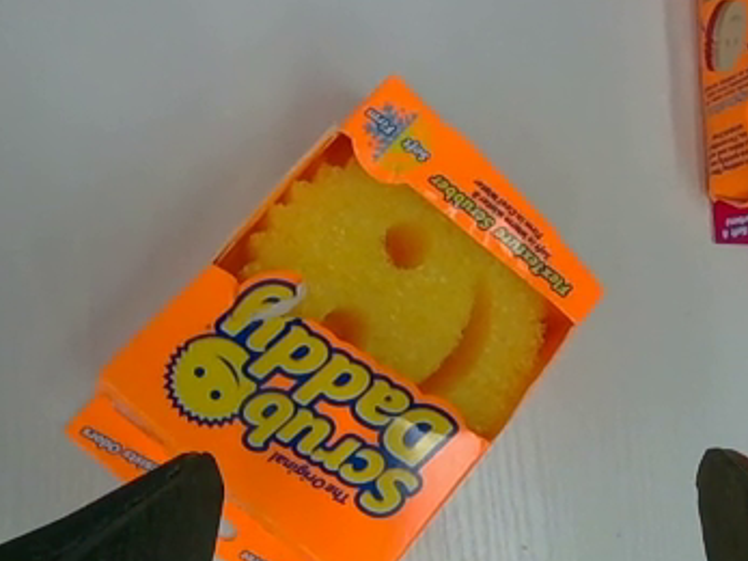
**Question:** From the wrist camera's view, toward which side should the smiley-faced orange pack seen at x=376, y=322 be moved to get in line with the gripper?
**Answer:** right

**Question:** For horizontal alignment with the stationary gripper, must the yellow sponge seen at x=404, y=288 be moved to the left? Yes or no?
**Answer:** no

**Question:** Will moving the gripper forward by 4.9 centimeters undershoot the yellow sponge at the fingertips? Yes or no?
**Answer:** yes

